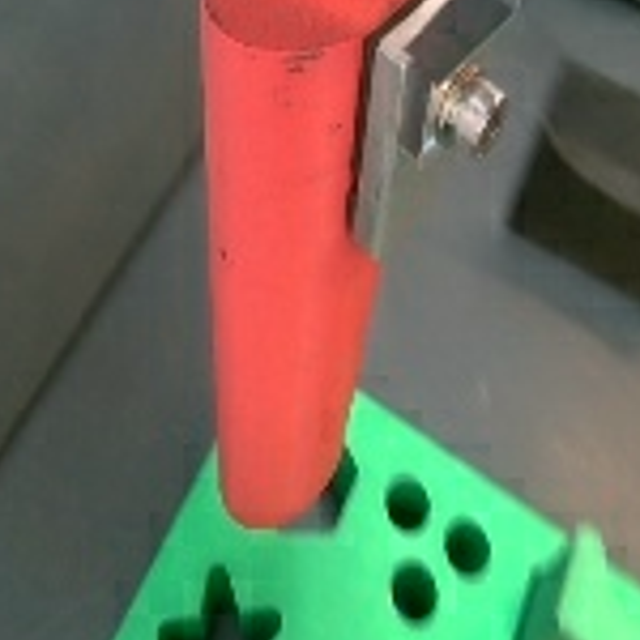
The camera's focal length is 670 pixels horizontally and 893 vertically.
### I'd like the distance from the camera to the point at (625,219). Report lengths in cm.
42.1 centimetres

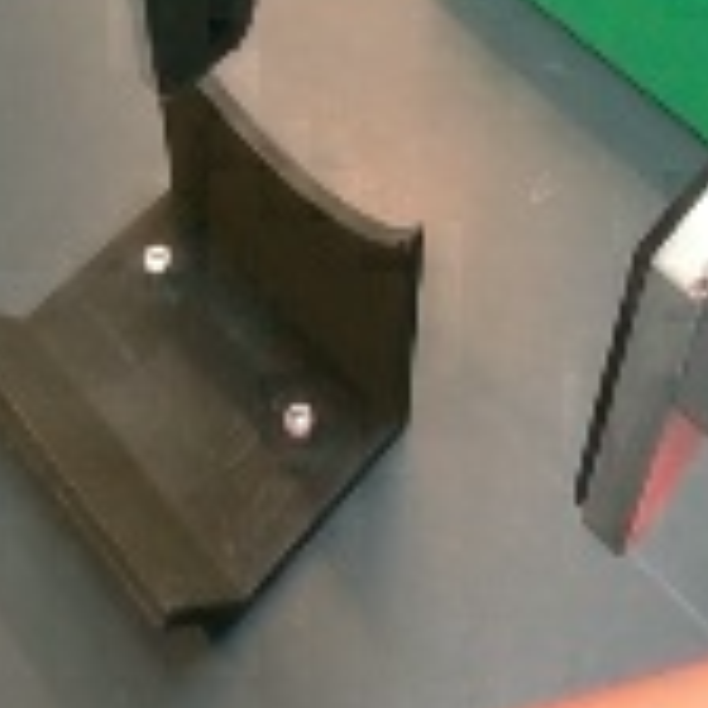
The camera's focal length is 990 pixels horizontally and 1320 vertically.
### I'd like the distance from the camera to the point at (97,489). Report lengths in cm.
29.8 centimetres

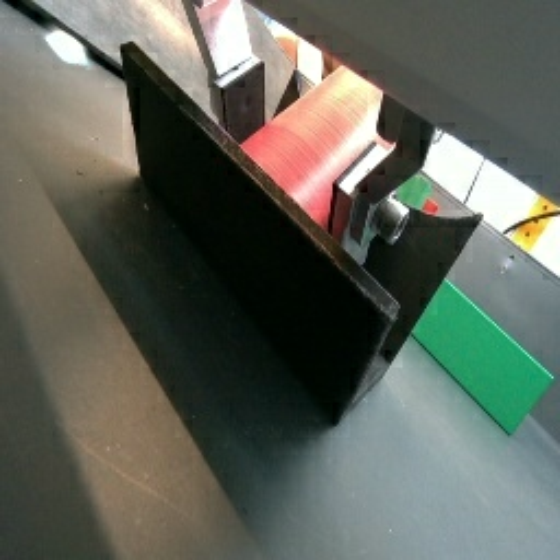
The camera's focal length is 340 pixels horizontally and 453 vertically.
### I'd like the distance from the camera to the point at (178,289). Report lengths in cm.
10.8 centimetres

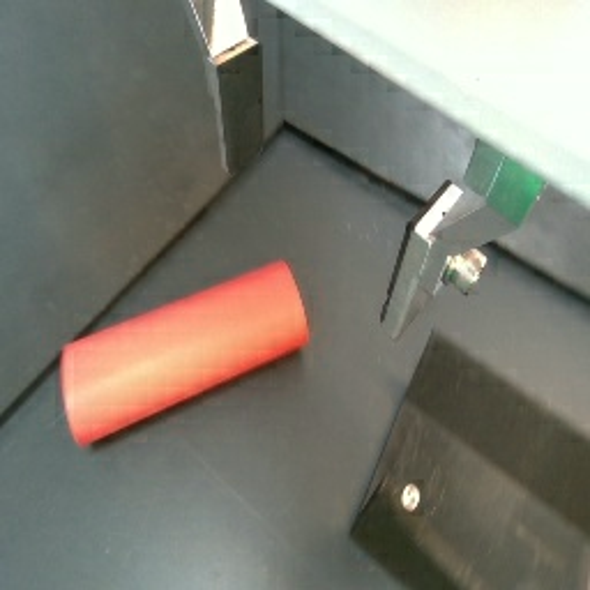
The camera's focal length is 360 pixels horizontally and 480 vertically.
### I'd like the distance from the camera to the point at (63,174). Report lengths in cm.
25.3 centimetres

